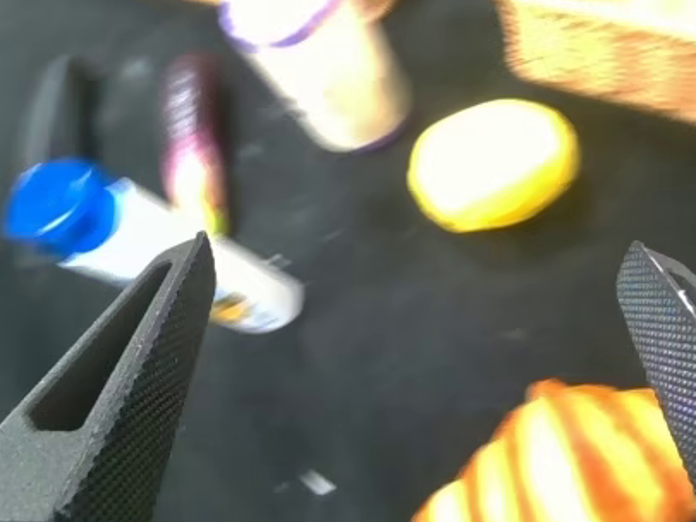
Compute the depth difference, the spot at pixel (616, 179) minus the spot at pixel (81, 227). [inches]
Answer:
3 inches
Along the viewing direction, how far away is the spot at pixel (648, 141) in inches?
Answer:
12 inches
Checking: how far is the spot at pixel (519, 9) from the spot at pixel (473, 426) in inches?
Answer:
9 inches
I'd like the distance from the camera to the spot at pixel (473, 426). [inches]
Answer:
11 inches
In the actual world, the spot at pixel (648, 141) is how far from the spot at pixel (81, 227) in inches?
Answer:
11 inches
Measure how far the spot at pixel (616, 179) and the spot at pixel (432, 455) are from each other. [inches]
Answer:
7 inches
